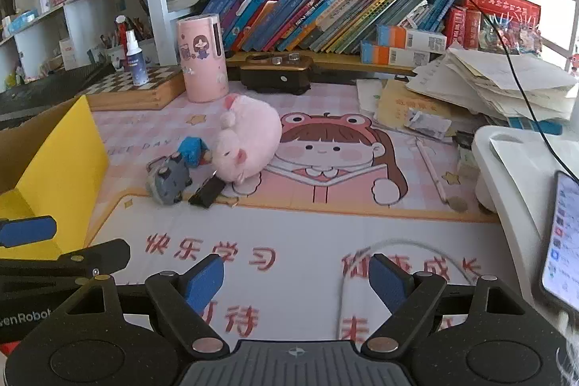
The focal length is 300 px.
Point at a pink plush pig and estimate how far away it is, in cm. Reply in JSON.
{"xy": [248, 144], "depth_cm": 30.8}
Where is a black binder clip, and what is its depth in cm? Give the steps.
Position in the image: (206, 194)
Opposite edges: (196, 206), (220, 179)
Size in the image = √((220 − 196)² + (206 − 179)²) = 36 px
True size ≈ 4.0 cm
Depth = focal length × true size / size in the image = 300 × 4.0 / 36 = 33.3 cm
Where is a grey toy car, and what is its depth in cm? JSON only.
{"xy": [170, 180], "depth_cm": 30.1}
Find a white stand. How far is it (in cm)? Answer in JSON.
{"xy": [503, 208], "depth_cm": 21.4}
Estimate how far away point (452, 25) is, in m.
0.492
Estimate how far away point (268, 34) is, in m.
0.604
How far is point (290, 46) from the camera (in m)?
0.616
